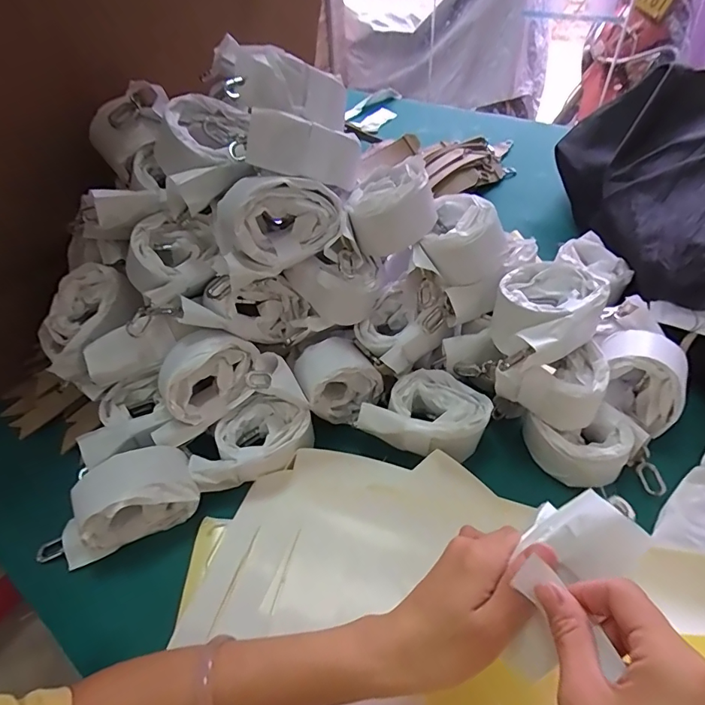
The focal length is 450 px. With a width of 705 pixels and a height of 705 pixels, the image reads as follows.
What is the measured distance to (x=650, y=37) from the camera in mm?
2051

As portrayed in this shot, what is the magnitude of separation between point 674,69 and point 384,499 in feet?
2.340

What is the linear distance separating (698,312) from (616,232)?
167 mm

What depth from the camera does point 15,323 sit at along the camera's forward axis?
1.657 feet

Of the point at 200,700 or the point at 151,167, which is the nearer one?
the point at 200,700

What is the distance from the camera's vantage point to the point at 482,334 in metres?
0.424

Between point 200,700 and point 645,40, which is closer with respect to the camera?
point 200,700

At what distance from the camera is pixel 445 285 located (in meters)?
0.410

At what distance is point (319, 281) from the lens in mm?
404

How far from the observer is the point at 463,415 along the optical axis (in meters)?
0.401

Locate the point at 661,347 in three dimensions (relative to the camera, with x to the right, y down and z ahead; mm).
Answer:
(289, -5, 421)

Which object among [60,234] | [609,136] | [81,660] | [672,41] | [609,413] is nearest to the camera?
[81,660]

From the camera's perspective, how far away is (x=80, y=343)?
428 millimetres

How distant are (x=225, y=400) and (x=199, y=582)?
0.496 feet

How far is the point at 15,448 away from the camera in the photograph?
474 millimetres

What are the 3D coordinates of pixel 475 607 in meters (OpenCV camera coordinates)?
(0.068, 0.142, 0.250)

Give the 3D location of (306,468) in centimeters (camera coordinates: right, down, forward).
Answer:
(-4.3, 10.7, 41.5)

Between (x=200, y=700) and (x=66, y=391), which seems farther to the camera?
(x=66, y=391)

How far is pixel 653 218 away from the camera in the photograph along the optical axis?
54.1 centimetres

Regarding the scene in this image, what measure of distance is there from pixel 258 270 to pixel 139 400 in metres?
0.197

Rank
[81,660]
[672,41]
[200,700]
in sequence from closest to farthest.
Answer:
[200,700] < [81,660] < [672,41]

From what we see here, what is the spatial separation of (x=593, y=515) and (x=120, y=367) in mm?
391

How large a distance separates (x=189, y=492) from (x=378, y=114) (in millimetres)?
1060
